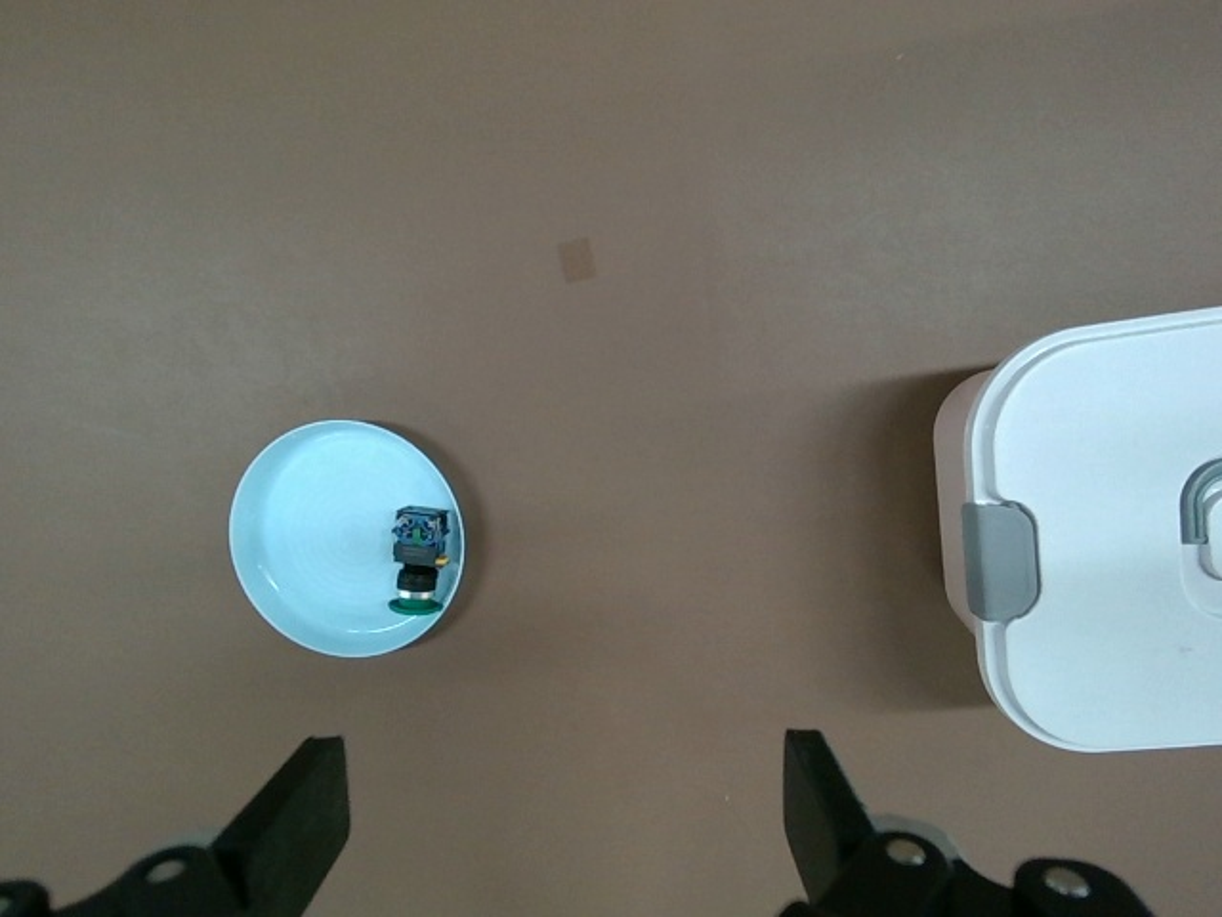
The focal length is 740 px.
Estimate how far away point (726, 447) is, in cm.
55.1
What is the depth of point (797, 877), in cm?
58.9
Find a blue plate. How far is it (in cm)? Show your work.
Position in the image: (319, 495)
Edge pixels: (346, 421), (346, 656)
Span in pixels = 656 - 421 = 235 px
Actual span ≈ 18.3 cm
Depth = focal length * actual span / span in pixels = 740 * 18.3 / 235 = 57.6 cm
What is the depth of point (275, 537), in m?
0.585
